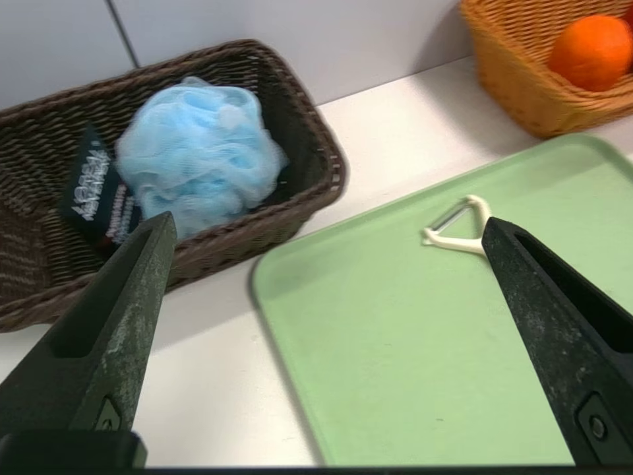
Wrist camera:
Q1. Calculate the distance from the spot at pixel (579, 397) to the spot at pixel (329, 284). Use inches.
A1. Estimated: 11 in.

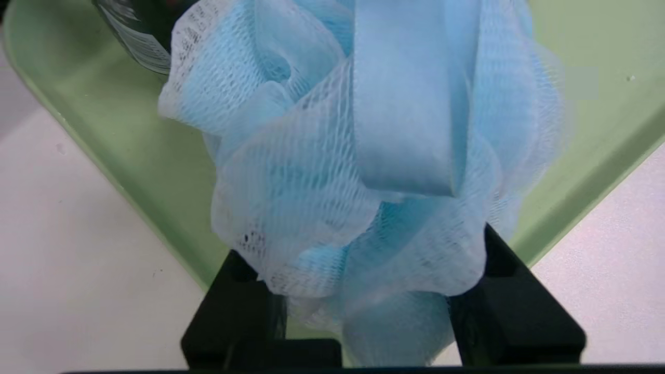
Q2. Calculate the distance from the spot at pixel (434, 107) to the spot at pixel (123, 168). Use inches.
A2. Estimated: 6 in.

